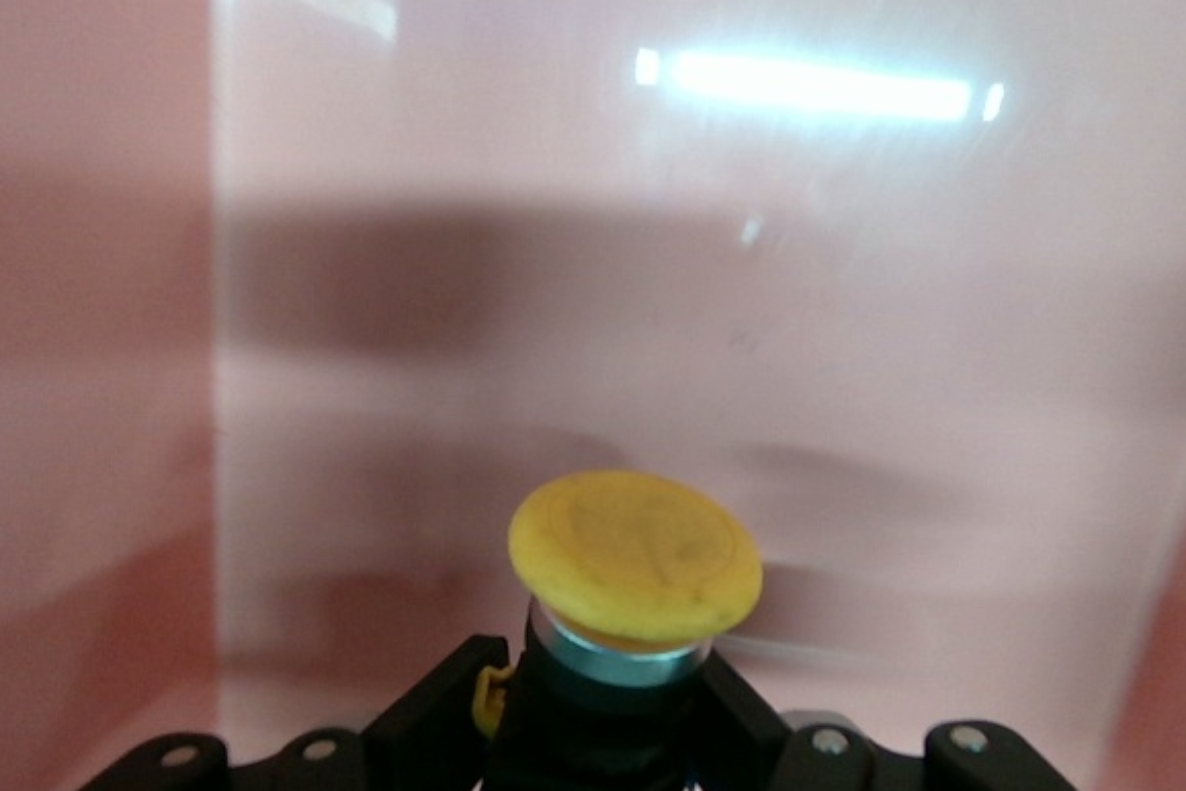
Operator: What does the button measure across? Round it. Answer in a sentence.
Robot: The width of the button is 4 centimetres.
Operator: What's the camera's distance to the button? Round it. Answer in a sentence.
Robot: Measured from the camera, the button is 11 centimetres away.
